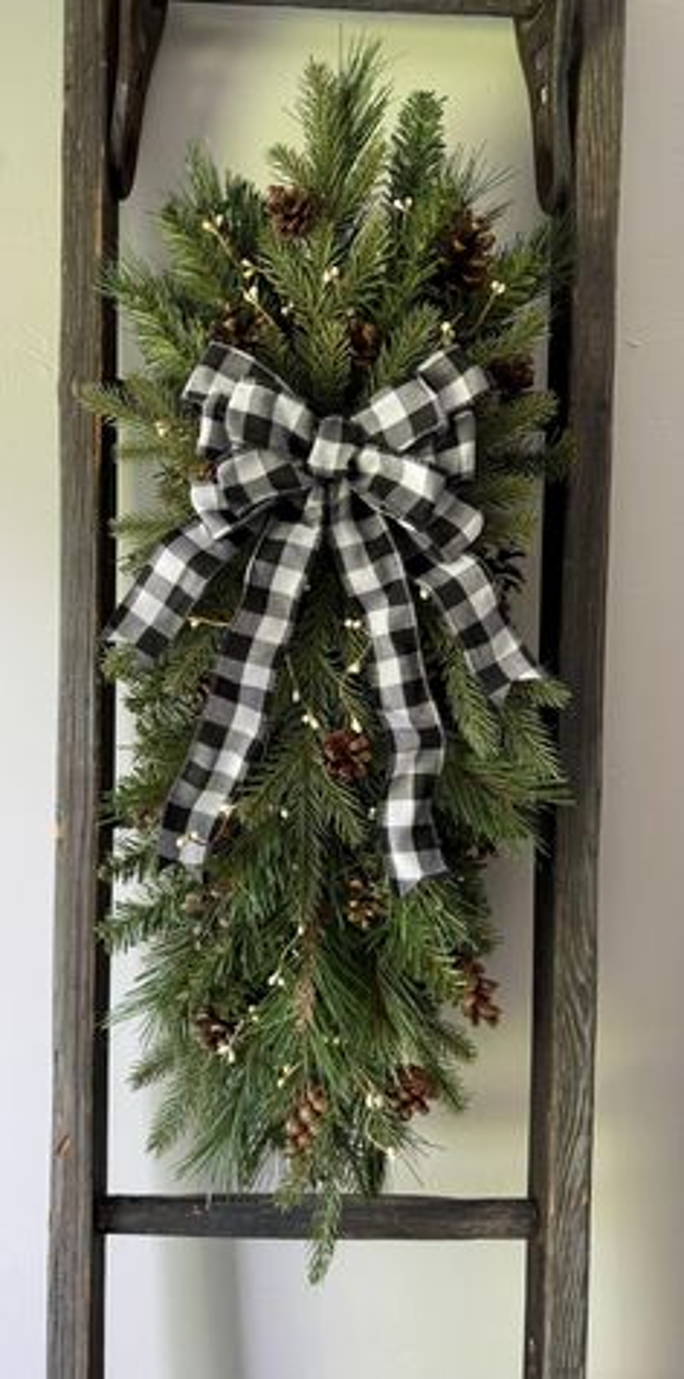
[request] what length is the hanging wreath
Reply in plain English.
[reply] It comes to about 0.82m.
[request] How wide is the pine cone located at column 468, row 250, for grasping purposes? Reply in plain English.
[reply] 0.03m
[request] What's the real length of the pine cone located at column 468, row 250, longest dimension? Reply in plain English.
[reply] About 0.05m.
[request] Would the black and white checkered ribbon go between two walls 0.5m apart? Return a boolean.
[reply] True
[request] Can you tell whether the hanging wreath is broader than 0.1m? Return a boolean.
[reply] True
